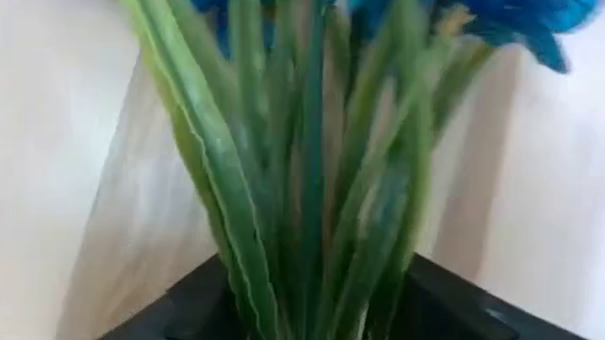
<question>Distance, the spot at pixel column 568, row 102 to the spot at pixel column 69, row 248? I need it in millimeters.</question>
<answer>About 144 millimeters.</answer>
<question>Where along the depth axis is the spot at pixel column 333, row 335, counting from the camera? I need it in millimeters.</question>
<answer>About 86 millimeters.</answer>
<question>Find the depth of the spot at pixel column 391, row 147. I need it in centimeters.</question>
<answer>About 9 centimeters.</answer>
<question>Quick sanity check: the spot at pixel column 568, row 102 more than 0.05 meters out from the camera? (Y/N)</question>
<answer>Y.</answer>
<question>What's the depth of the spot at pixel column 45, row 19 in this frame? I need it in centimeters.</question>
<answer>About 11 centimeters.</answer>
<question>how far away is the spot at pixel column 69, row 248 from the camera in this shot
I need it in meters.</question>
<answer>About 0.11 meters.</answer>
